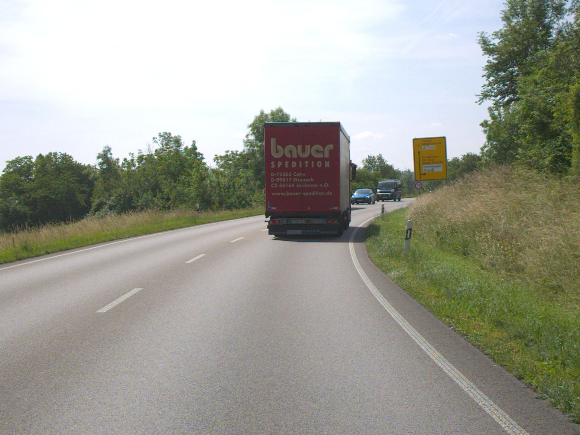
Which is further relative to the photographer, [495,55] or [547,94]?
[495,55]

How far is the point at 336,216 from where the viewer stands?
138 feet

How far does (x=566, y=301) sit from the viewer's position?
59.7 feet

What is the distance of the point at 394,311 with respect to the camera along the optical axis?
1692cm

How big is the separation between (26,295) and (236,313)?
4383 millimetres

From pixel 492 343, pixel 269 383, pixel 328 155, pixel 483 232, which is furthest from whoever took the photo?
pixel 328 155

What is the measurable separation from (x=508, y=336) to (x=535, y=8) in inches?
1167

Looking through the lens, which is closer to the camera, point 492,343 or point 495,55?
point 492,343

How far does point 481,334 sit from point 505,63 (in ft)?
93.7

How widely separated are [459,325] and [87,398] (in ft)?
22.3

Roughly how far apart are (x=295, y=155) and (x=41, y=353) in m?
30.1

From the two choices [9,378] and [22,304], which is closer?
[9,378]

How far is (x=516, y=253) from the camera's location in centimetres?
2420

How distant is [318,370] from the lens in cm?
1108

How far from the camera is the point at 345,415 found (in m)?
8.91

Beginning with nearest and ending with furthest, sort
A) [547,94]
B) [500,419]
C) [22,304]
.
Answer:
[500,419] → [22,304] → [547,94]

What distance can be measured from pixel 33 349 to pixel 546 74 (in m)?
27.4

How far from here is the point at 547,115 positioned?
3521 cm

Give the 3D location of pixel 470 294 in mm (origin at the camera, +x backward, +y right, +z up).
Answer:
(-18550, 2623, -1108)

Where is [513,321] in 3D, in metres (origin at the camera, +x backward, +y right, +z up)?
(-15.63, 2.73, -1.27)

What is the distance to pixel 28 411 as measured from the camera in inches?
350

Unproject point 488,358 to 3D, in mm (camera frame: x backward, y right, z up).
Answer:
(-12174, 1885, -1335)

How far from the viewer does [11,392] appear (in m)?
9.81
